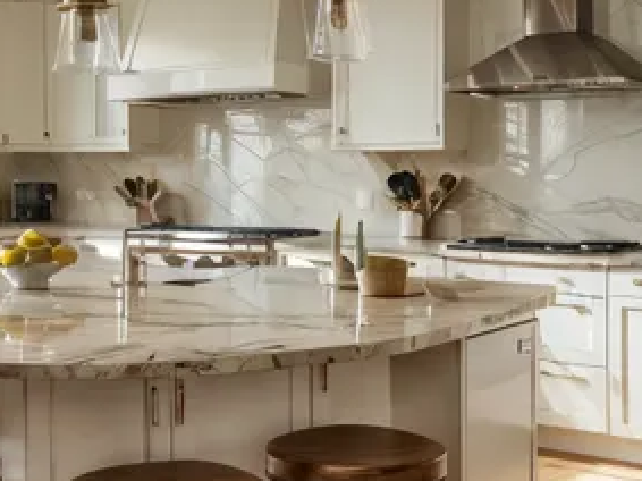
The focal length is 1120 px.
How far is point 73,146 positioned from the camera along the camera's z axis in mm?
6786

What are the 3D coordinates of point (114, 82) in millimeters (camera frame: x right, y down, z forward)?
(-1189, -909, 6363)

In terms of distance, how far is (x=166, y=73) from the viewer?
6.19 m

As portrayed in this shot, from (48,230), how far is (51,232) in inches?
3.1

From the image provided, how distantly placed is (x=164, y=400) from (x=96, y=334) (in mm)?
231

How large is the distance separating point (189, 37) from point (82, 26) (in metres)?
2.91

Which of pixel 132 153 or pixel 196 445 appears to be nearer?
pixel 196 445

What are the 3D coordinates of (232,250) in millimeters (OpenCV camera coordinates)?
(-467, 53, 5869)

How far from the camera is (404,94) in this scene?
231 inches

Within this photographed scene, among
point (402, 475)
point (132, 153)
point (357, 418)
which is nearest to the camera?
point (402, 475)

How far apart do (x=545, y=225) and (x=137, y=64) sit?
241 cm

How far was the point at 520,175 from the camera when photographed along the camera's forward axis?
5.96 m

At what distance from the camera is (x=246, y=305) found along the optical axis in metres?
3.23

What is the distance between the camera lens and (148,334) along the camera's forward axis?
2.71 metres

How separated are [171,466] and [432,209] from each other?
3.78 m

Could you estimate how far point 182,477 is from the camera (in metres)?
2.43

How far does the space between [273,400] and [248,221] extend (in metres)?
3.81

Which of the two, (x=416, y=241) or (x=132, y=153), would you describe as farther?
(x=132, y=153)

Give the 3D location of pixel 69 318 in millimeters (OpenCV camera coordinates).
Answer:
(-674, 211, 2957)

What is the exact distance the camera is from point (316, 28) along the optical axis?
328 centimetres

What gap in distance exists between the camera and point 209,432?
2.81 metres

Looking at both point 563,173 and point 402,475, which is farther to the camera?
point 563,173

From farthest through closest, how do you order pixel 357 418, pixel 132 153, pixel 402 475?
pixel 132 153 > pixel 357 418 > pixel 402 475
